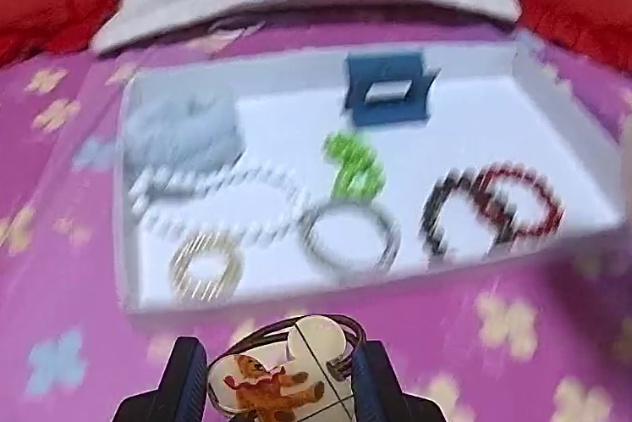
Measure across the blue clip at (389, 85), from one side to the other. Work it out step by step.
Physical size ~ 5.5 cm
Edges: (388, 52), (392, 125)
Size in pixels = sqrt((392 - 388)**2 + (125 - 52)**2) = 73 px
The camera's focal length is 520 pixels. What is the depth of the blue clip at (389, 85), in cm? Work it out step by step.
Depth = focal length * physical size / size in pixels = 520 * 5.5 / 73 = 39.2 cm
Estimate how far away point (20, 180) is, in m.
0.354
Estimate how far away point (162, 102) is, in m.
0.336
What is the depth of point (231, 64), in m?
0.388
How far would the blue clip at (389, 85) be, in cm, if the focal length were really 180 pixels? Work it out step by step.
Depth = focal length * physical size / size in pixels = 180 * 5.5 / 73 = 13.6 cm
